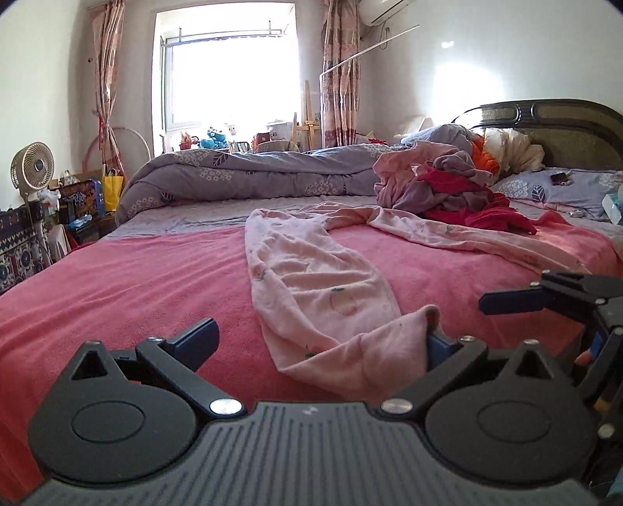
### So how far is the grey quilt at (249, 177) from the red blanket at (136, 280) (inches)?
35.2

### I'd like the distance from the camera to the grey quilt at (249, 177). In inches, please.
45.8

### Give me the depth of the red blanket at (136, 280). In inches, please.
13.3

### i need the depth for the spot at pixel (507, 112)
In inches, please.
49.8

